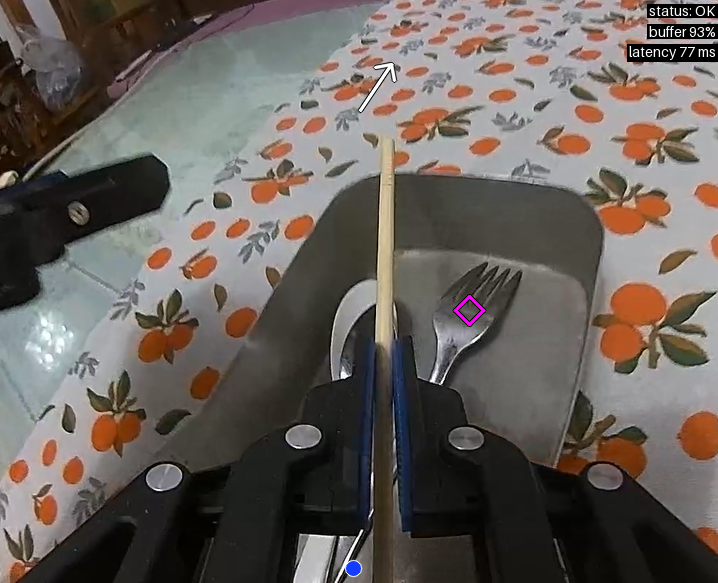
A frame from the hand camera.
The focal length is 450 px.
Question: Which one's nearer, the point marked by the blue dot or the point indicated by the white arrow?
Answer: The point marked by the blue dot

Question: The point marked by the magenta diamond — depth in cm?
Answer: 19.2 cm

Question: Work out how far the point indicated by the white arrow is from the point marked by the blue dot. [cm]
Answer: 41.7 cm

